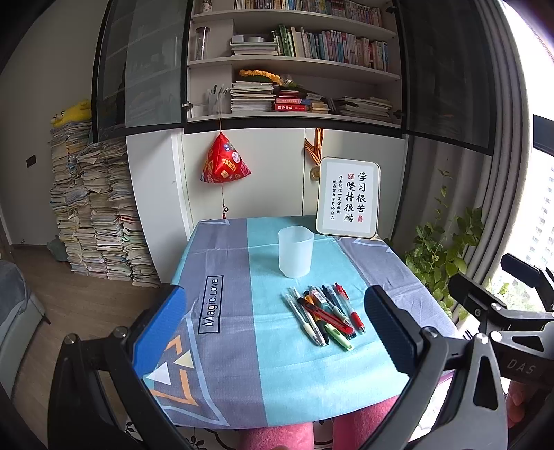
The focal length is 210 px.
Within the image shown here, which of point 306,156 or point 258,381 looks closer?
point 258,381

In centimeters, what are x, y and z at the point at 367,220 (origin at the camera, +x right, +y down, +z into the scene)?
(27.4, -1.6, 61.5)

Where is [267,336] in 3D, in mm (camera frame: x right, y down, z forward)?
(-18, 188, 328)

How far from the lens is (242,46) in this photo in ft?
2.16

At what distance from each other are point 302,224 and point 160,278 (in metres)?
0.85

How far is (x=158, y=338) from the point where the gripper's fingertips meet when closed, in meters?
0.08

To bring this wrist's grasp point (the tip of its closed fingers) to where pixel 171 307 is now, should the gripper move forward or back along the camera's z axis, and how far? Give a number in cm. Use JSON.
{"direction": "back", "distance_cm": 4.1}

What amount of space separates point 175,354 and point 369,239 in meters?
0.59

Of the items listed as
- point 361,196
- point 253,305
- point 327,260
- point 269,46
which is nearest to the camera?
point 253,305

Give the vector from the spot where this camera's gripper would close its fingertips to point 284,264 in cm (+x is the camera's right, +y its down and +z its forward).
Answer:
(1.5, 4.9, 33.2)

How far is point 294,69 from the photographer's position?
83.4cm

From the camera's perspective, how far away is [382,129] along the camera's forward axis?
85.7 centimetres

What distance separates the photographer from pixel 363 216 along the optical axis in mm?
617

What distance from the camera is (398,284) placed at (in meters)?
0.43

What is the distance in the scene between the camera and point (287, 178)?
35.83 inches

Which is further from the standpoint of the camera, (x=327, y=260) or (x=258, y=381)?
(x=327, y=260)

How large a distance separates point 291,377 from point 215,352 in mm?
127

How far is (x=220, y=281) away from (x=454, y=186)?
0.94m

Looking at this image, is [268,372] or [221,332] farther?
[221,332]

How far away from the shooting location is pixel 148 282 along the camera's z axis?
1099 mm

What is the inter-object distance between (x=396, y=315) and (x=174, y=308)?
0.10m

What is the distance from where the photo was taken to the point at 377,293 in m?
0.10

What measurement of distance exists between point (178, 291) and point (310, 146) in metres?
0.86

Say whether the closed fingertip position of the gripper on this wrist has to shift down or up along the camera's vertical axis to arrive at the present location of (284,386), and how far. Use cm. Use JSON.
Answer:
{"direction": "down", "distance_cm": 19.7}

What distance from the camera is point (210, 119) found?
776 mm

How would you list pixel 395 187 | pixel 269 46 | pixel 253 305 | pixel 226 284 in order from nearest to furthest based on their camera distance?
pixel 253 305 → pixel 226 284 → pixel 269 46 → pixel 395 187

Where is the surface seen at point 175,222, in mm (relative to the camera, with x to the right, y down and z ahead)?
(-464, -15, 883)
